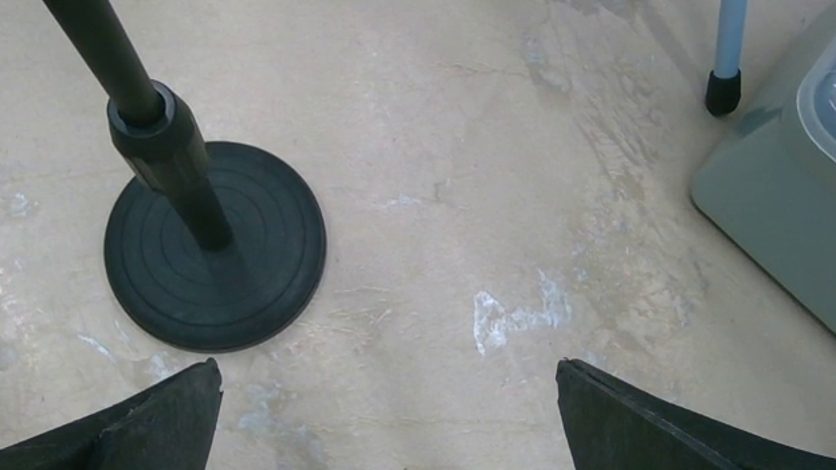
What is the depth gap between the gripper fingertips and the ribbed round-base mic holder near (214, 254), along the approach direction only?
12.1 centimeters
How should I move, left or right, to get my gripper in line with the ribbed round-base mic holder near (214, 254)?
Left
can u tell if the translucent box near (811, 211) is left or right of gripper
Right
